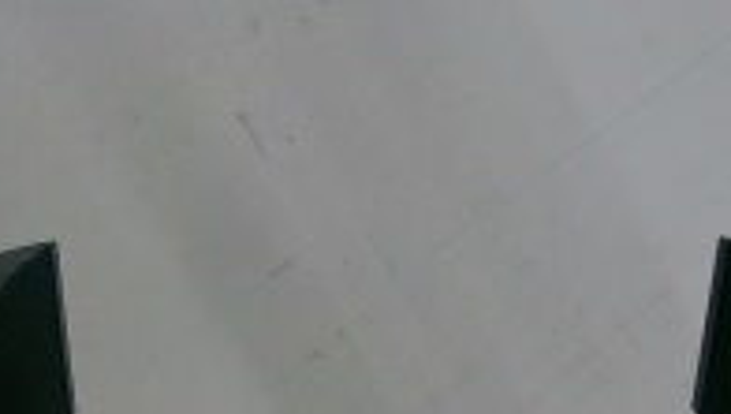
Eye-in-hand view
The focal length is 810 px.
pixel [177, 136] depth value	9.1 inches.
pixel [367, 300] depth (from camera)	9.5 inches.
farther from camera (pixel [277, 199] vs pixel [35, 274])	Pixel [277, 199].
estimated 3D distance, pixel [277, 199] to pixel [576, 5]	4.4 inches.
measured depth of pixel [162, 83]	9.1 inches.
